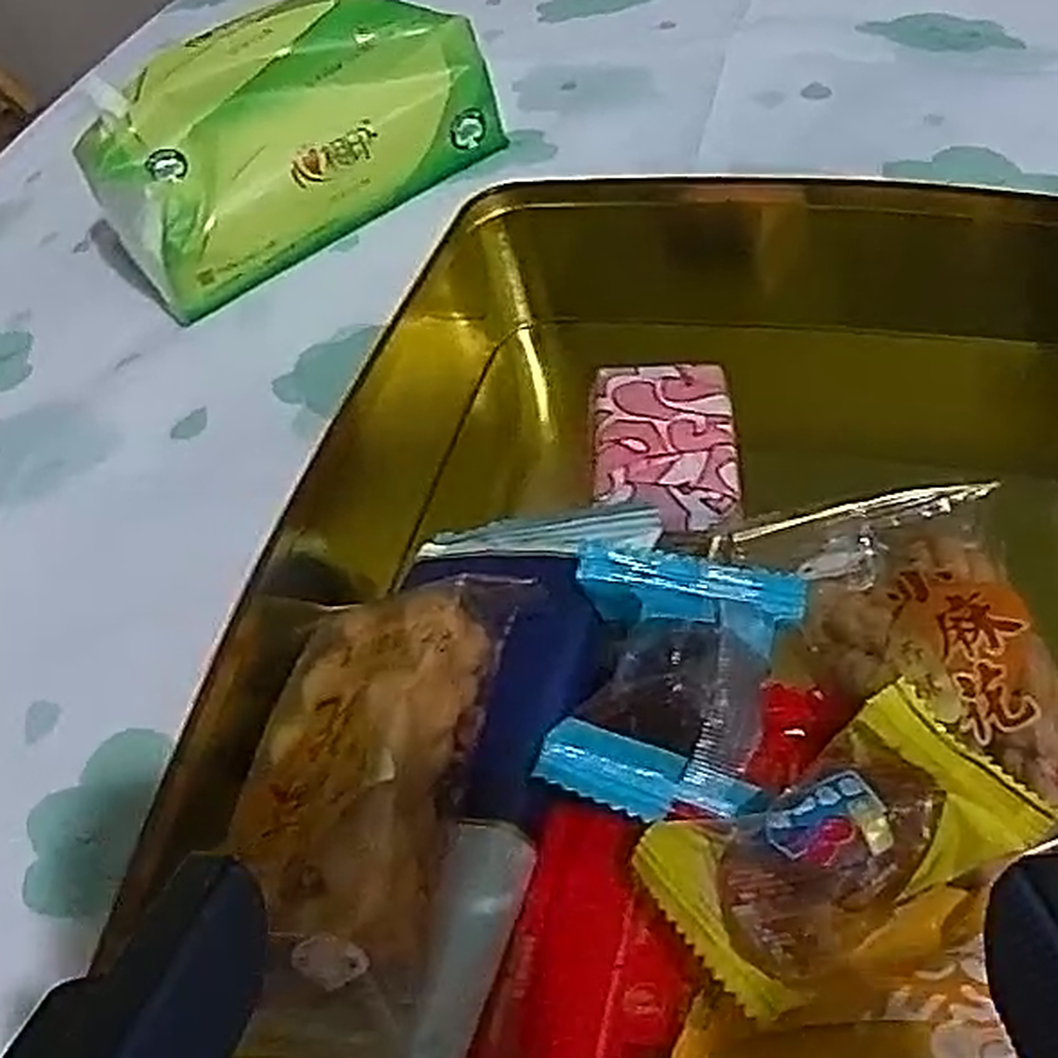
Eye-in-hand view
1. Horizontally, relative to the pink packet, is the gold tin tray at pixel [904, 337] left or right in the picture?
Right
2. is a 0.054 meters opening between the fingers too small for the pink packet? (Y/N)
N
